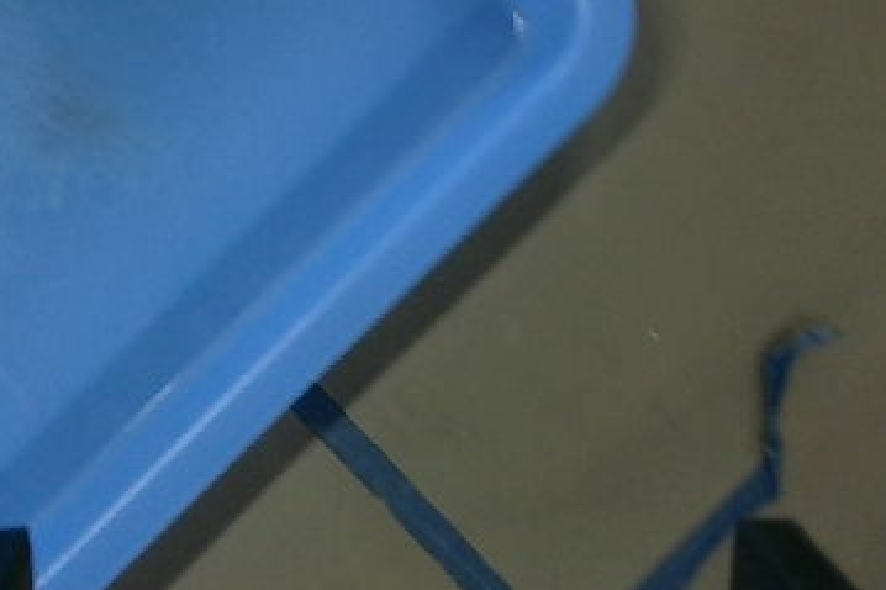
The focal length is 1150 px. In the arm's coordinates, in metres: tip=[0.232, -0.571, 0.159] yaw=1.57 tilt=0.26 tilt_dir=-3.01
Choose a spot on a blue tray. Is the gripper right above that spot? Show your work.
Blue tray: pixel (255, 18)
Spot straight below the gripper: (358, 427)
Offset right in the picture ~ -0.027 m
Offset up in the picture ~ 0.116 m
Picture right, in the arm's axes = (cos(yaw), sin(yaw)) = (cos(1.57), sin(1.57)) = (0.001, 1.000)
Picture up, in the arm's axes = (-sin(yaw), cos(yaw)) = (-1.000, 0.001)
Move = offset right * picture right + offset up * picture up = -0.027 * (0.001, 1.000) + 0.116 * (-1.000, 0.001) = (-0.116, -0.027) m
Goal = tip + move = (0.232, -0.571) + (-0.116, -0.027) = (0.116, -0.598) m
Length of the move = sqrt((-0.116)**2 + (-0.027)**2) = 0.119 m
Lined up (within 0.02 m)? 0.119 >= 0.02, so no
